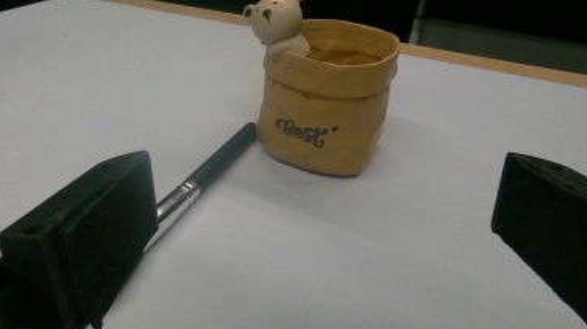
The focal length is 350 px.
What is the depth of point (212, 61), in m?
0.36
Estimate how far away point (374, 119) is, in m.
0.20
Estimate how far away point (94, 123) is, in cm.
26.9
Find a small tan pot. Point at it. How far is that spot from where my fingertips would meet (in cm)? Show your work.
Where the fingertips would meet: at (319, 169), depth ~ 11.2 cm
Small tan pot: at (326, 88), depth ~ 18.0 cm
Forward = object depth - fingertip depth = 18.0 - 11.2 = 6.8 cm
Right of the fingertips ~ 0.9 cm
Down from the fingertips ~ -3.8 cm
Total distance = sqrt(forward**2 + right**2 + down**2) = sqrt(6.8**2 + 0.9**2 + (-3.8)**2) = 7.8 cm
